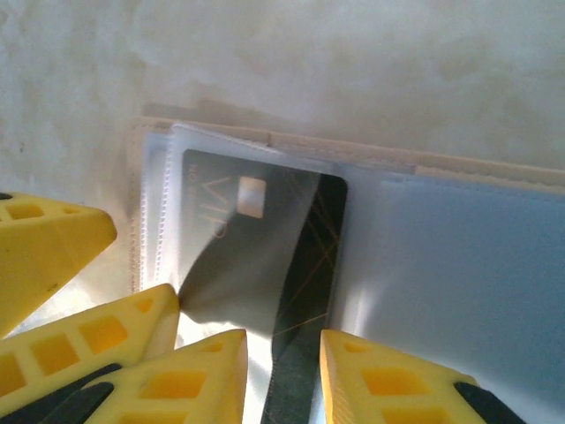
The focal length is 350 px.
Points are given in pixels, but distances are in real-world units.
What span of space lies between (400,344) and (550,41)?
0.258 ft

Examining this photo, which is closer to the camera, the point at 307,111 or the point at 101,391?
the point at 101,391

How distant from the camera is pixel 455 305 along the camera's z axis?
8.6cm

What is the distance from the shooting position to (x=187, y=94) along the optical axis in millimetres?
124

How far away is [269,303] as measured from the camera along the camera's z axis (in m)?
0.108

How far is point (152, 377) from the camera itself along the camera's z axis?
67mm

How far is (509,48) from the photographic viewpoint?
76mm

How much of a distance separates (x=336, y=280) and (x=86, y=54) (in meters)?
0.142

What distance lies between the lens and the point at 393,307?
9.3cm

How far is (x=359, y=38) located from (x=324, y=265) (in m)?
0.062

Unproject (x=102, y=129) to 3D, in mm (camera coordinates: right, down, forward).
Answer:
(-78, -37, 149)

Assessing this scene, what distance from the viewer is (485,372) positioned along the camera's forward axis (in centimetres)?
8.4

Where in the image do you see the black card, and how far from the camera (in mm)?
(239, 248), 111 mm

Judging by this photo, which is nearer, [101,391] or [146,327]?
[101,391]

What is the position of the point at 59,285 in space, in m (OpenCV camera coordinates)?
(-0.090, 0.028, 0.138)

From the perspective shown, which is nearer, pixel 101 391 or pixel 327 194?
pixel 101 391

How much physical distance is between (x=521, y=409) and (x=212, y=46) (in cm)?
13.4

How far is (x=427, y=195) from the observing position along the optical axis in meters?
0.088
